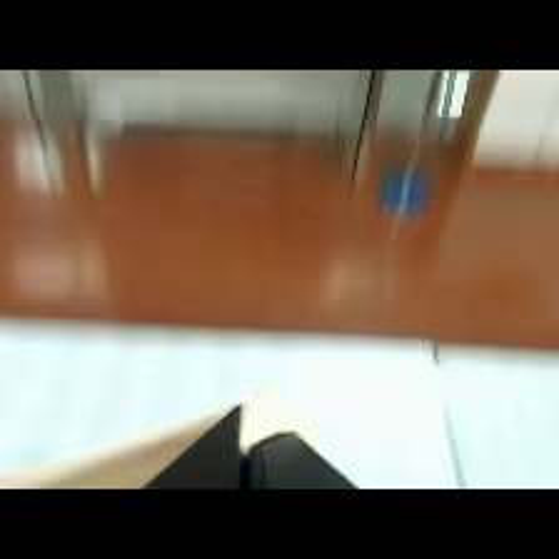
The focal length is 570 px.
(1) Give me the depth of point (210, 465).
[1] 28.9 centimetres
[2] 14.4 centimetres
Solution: 2
